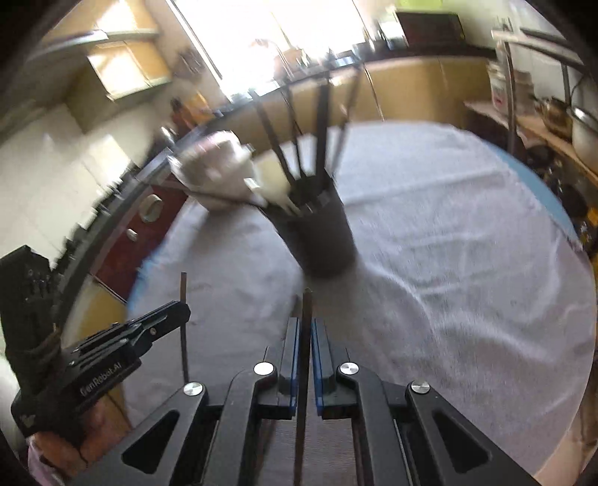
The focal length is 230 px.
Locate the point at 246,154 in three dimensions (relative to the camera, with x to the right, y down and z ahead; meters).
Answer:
(-0.128, -0.246, 0.467)

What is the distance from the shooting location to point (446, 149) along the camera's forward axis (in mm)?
347

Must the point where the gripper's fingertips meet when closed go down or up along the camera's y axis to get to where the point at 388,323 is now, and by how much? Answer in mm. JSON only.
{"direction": "down", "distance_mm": 23}

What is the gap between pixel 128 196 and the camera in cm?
52.8

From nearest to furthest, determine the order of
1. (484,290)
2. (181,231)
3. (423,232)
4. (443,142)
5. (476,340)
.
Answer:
(476,340), (484,290), (423,232), (443,142), (181,231)

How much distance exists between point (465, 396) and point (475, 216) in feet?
0.733

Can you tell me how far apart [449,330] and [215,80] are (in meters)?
1.871

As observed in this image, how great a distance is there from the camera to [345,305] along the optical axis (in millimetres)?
244

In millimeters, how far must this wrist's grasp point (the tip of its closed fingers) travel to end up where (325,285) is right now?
146

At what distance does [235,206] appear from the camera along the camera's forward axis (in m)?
0.506

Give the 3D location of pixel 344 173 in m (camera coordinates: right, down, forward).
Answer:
(0.080, -0.174, 0.414)

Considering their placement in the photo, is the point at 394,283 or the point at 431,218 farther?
the point at 431,218

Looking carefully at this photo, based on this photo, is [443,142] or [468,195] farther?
[443,142]

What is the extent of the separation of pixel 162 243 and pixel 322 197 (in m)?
0.613

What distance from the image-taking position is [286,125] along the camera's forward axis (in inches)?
39.54

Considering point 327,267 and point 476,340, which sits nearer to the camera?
point 476,340

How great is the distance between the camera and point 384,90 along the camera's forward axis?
32.92 inches

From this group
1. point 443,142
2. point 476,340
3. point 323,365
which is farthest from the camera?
point 443,142

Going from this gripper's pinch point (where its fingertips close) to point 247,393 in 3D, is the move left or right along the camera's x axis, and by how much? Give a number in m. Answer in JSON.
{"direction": "left", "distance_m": 0.019}

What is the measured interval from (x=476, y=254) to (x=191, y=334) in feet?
1.311

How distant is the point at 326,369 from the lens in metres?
0.082

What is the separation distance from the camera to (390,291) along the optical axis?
0.232 m

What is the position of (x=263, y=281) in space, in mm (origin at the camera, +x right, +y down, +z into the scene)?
(-55, 25, 317)

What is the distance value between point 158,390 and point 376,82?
1336 millimetres

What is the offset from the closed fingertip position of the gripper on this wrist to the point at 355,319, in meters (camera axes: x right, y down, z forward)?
(0.053, 0.021, 0.101)

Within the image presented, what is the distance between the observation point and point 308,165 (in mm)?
496

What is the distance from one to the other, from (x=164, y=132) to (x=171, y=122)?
0.229 m
